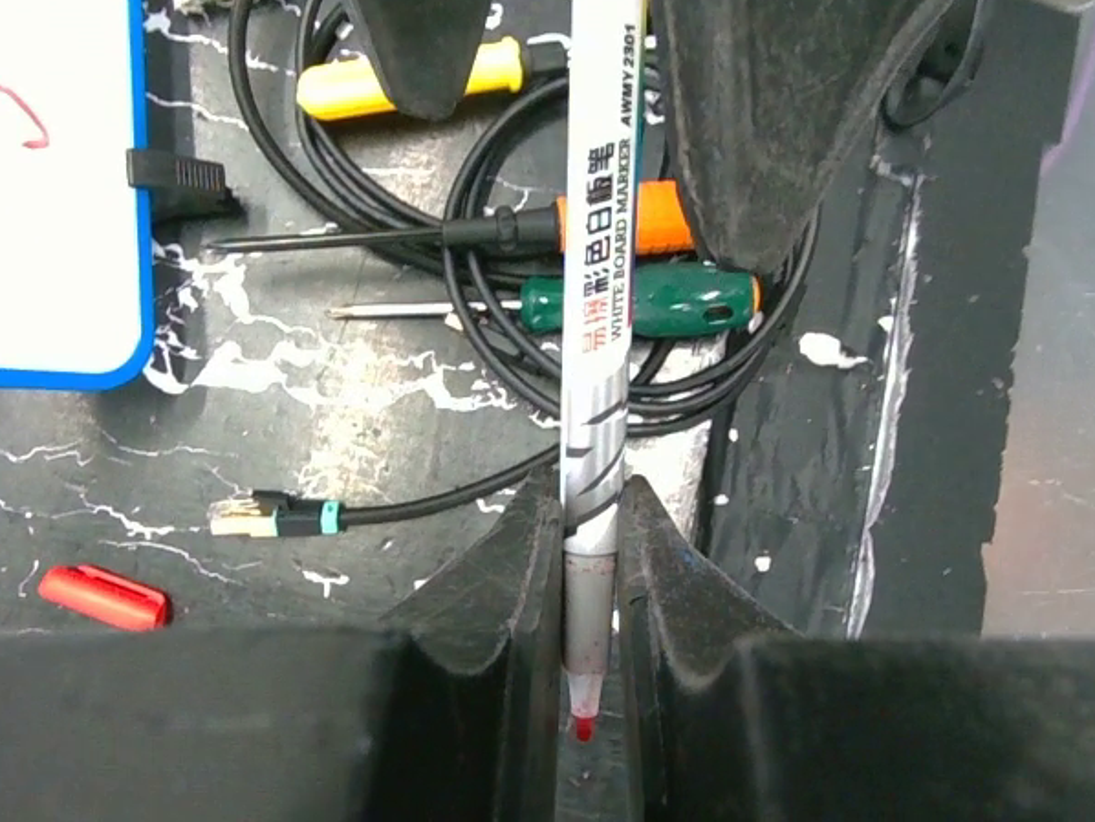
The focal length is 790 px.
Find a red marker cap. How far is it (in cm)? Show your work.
Location: (85, 588)
Endpoints: (47, 574), (168, 620)
Size in pixels = √((168 − 47)² + (620 − 574)²) = 129 px
Real size ≈ 4.3 cm
Distance = focal length × real size / size in pixels = 790 × 4.3 / 129 = 26.3 cm
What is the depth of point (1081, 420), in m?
0.34
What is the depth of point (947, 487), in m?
0.33
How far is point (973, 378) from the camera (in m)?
0.33
